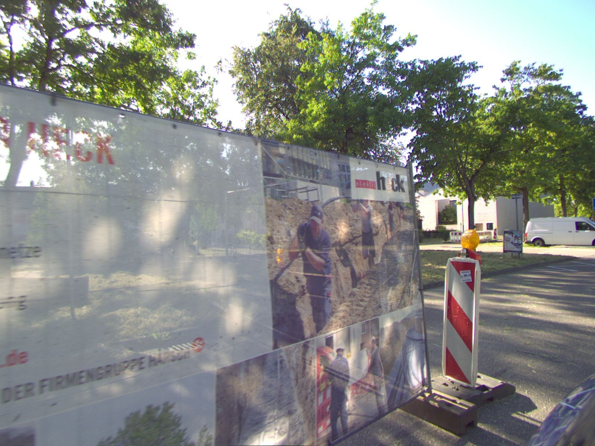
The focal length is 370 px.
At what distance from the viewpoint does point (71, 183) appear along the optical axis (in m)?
1.21

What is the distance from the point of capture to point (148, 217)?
141 cm

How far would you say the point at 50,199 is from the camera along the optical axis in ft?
3.84

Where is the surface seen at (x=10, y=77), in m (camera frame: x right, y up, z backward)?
(-0.95, 0.46, -1.16)

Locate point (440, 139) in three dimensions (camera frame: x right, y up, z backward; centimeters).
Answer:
(618, 349, -1637)

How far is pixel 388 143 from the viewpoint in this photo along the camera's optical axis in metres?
23.9

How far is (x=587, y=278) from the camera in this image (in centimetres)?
1042

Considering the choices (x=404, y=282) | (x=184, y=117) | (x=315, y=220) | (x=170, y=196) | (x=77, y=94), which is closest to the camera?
(x=77, y=94)

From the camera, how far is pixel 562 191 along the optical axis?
44547 mm

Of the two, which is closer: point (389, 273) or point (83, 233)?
point (83, 233)

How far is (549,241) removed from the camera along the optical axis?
27.0 metres

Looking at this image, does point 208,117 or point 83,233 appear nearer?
point 83,233

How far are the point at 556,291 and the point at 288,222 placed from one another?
882 cm

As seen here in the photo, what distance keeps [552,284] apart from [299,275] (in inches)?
252

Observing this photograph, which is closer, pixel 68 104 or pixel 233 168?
pixel 68 104

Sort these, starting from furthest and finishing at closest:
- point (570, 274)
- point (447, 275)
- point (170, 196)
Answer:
point (570, 274), point (447, 275), point (170, 196)

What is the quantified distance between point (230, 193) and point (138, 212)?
55cm

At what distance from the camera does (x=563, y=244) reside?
26089 mm

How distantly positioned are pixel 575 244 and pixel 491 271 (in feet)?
59.3

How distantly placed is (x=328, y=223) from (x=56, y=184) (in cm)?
141

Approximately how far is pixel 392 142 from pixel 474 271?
1699 cm

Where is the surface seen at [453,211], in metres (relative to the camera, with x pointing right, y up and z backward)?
(26.81, 1.90, -65.62)

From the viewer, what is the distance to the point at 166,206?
1.42m
